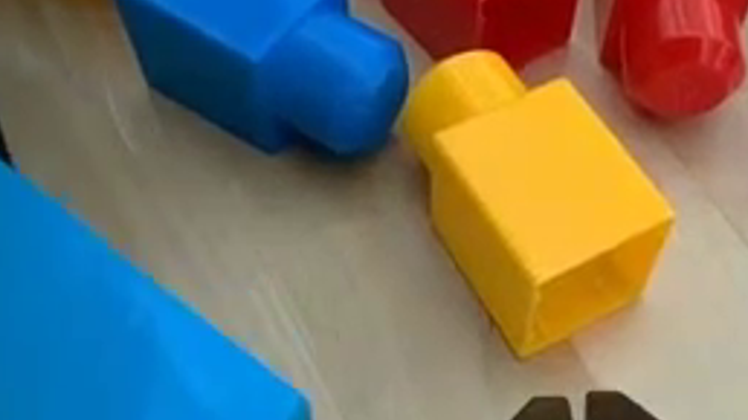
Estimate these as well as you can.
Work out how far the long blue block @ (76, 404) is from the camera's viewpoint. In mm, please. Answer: About 148 mm.
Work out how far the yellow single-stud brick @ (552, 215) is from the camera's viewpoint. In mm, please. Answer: About 169 mm.
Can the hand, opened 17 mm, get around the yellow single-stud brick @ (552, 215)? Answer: No.
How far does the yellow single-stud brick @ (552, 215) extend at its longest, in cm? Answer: About 6.0 cm.
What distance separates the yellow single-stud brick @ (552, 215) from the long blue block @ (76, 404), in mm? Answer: About 85 mm.
